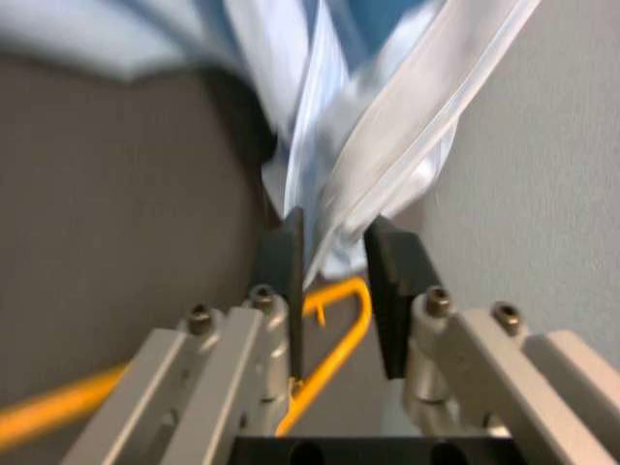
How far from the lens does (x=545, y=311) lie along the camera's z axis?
347 mm

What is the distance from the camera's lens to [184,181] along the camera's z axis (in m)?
0.23

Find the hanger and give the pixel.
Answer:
(359,328)

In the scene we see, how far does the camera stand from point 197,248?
23.9cm

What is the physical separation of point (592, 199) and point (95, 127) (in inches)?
18.73

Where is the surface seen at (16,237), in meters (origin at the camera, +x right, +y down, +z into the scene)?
(-0.167, 0.002, 0.178)

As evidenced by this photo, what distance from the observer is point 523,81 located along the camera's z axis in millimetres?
435

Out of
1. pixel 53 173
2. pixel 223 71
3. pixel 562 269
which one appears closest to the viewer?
pixel 53 173

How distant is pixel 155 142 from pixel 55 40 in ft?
0.22

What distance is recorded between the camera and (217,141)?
0.25 metres

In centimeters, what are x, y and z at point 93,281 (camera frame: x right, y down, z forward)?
(-13.7, 2.3, 20.0)

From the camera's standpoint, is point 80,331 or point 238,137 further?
point 238,137

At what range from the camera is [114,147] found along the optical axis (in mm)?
206

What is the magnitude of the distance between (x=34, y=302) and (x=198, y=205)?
0.350 feet

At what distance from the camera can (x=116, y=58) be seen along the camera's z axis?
196mm

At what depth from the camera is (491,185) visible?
427 mm

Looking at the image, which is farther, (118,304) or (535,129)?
(535,129)
